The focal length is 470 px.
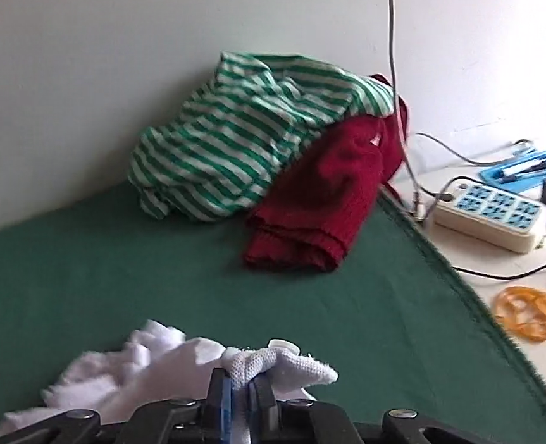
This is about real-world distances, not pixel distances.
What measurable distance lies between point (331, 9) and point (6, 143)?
540 mm

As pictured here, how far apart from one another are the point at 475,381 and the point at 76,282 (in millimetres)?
441

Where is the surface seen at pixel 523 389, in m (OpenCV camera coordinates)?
(0.184, 0.116, 0.292)

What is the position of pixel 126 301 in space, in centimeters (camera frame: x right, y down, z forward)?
(-15.3, 8.2, 47.6)

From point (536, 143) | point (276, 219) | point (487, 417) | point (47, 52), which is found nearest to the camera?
point (487, 417)

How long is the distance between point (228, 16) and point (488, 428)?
602mm

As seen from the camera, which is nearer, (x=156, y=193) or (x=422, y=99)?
(x=156, y=193)

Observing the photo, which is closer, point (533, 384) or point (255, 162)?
point (533, 384)

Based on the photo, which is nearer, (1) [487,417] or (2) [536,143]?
(1) [487,417]

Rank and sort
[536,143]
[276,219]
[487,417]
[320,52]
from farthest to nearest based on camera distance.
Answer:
[536,143] > [320,52] > [276,219] > [487,417]

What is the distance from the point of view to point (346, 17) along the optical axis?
67.3 cm

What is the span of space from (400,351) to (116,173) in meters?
0.54

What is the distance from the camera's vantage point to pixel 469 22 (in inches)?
27.97

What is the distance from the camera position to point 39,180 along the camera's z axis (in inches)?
27.22

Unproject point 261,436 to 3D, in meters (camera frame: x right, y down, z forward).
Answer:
(-0.002, 0.045, 0.093)

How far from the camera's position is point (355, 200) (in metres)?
0.48

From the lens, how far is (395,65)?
2.375 ft

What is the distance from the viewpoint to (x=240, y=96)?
0.58m

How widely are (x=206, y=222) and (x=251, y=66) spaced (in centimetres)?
22.5

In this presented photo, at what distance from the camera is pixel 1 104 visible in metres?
0.62

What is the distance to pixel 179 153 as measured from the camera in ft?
1.91

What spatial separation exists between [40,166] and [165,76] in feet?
0.80

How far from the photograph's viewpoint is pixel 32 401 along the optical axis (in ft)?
1.23
